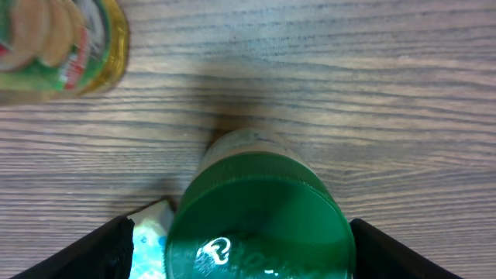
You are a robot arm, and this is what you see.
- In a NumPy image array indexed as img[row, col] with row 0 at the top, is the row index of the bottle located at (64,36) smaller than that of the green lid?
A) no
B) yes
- B)
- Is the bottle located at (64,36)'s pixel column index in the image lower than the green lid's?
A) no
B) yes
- B)
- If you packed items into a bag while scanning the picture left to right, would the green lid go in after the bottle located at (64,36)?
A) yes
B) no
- A)
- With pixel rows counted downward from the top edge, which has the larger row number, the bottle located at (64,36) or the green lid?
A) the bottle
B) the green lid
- B)
